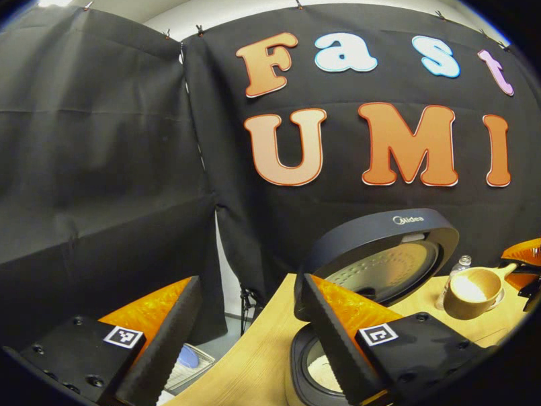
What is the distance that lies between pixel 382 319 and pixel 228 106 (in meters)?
1.00

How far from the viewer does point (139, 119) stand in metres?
0.61

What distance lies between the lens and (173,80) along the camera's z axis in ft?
2.58

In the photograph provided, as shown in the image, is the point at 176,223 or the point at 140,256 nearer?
the point at 140,256

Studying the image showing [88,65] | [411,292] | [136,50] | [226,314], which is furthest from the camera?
[226,314]

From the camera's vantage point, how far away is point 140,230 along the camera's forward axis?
0.59 m

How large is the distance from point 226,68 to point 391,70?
715mm

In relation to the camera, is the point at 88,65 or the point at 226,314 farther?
the point at 226,314

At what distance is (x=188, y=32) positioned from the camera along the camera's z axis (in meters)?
0.81

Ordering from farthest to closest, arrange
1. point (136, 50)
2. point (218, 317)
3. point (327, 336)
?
point (218, 317) > point (136, 50) > point (327, 336)

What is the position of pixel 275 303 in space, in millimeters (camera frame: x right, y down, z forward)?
(24, 376, 641)

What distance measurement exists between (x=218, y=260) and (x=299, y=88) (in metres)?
0.99

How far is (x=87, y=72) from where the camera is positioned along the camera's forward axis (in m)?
0.37

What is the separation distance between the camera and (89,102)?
0.41m

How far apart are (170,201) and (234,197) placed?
327 mm

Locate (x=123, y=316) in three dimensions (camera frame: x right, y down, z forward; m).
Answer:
(-0.070, 0.067, 0.075)

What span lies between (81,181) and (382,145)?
36.34 inches

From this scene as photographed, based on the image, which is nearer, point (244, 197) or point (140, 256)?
point (140, 256)

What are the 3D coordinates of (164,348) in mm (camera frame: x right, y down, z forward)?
(-42, 73, 64)

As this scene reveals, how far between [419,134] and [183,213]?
0.93 metres

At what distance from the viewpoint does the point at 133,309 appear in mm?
84

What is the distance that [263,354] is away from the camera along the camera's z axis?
407 mm

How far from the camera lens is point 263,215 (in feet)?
3.20
